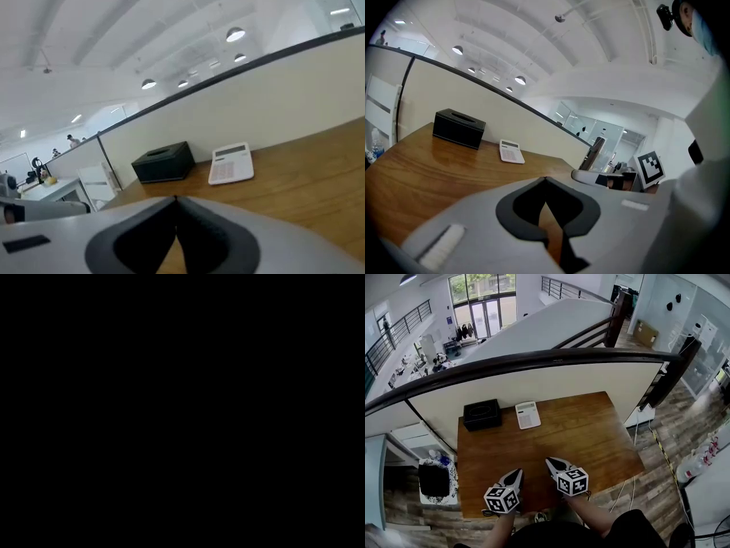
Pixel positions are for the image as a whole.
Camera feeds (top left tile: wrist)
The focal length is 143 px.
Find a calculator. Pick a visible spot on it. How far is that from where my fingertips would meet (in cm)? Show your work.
Where the fingertips would meet: at (169, 190), depth ≈ 10.7 cm
Calculator: at (233, 163), depth ≈ 38.0 cm
Forward = object depth − fingertip depth = 38.0 − 10.7 = 27.3 cm
Right of the fingertips ≈ 16.0 cm
Down from the fingertips ≈ 6.0 cm
Straight-line distance = √(forward² + right² + down²) = √(27.3² + 16.0² + 6.0²) = 32.2 cm
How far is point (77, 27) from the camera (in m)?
2.50
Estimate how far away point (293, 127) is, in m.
0.38
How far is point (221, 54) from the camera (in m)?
4.66
